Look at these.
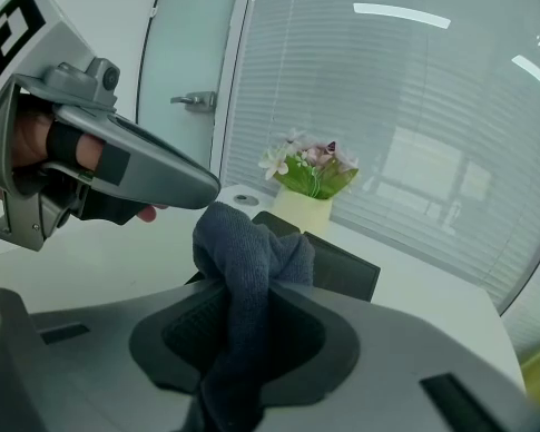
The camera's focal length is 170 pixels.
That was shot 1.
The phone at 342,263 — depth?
0.134 meters

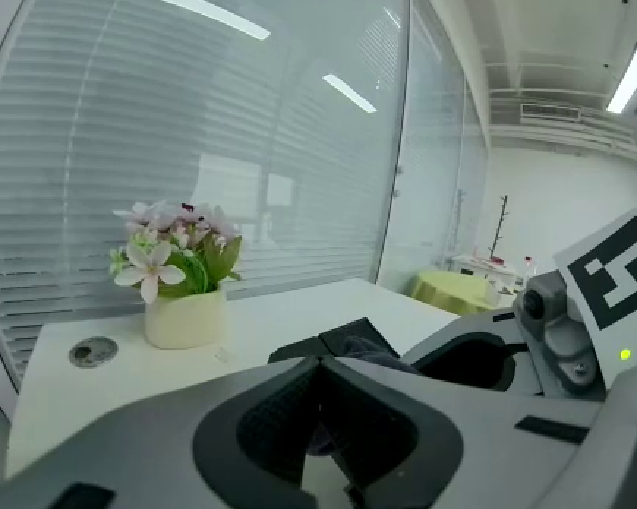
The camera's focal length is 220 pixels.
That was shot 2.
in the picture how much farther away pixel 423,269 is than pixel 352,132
0.732 meters

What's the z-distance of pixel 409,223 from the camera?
0.996 meters

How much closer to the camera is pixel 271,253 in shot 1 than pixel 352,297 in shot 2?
0.464 meters

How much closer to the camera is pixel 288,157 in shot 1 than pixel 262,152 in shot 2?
0.144 meters

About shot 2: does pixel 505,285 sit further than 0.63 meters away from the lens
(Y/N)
Y

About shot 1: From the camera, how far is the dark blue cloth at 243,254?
0.098 meters

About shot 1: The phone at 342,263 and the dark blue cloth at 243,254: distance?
0.084 meters

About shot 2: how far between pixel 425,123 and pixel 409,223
0.506 meters

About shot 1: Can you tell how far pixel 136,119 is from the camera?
0.862 meters

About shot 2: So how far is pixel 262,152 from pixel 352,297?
0.411 meters

